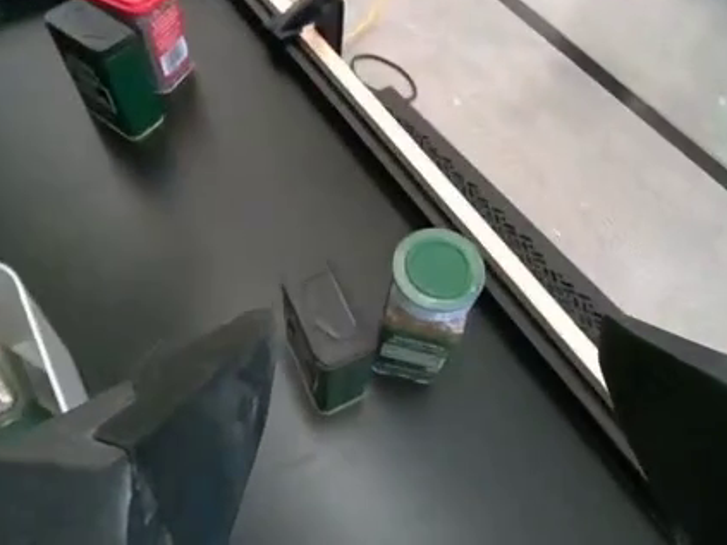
How much further along its pointing direction must the tool tip go to reach the level of the green-lidded spice jar @ 437,286?
14 centimetres
